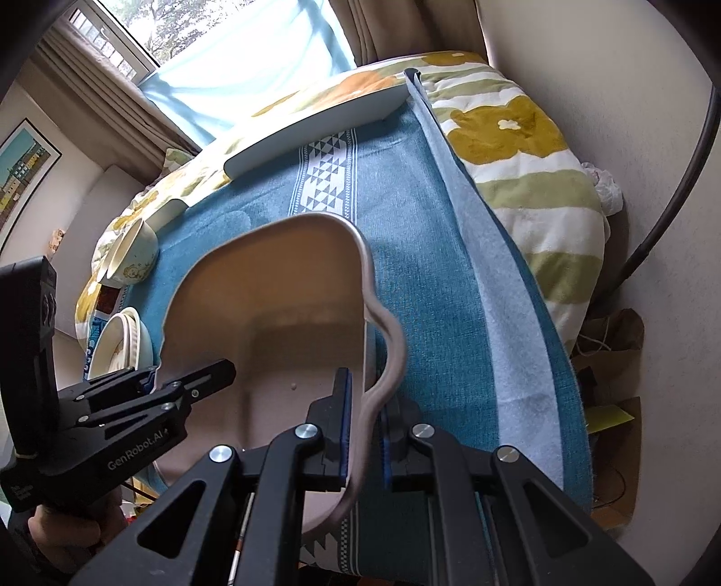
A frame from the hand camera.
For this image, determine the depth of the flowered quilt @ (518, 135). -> About 387 millimeters.
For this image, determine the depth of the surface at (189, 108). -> About 1046 millimeters.
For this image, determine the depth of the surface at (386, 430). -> About 80 millimeters.
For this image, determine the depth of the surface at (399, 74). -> About 642 millimeters.
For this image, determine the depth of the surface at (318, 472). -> About 65 millimeters.
